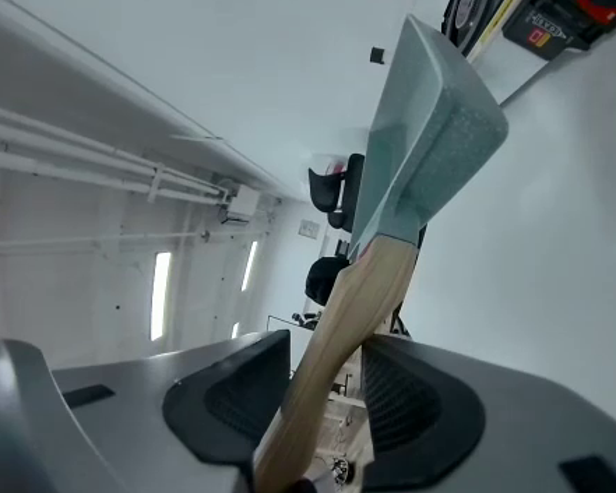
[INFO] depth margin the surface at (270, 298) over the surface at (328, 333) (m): 5.118
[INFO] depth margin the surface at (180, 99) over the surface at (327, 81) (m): 0.396
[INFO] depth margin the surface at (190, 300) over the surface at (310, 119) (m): 3.266
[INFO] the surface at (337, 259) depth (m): 2.192
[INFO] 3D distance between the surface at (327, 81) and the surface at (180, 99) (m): 0.956
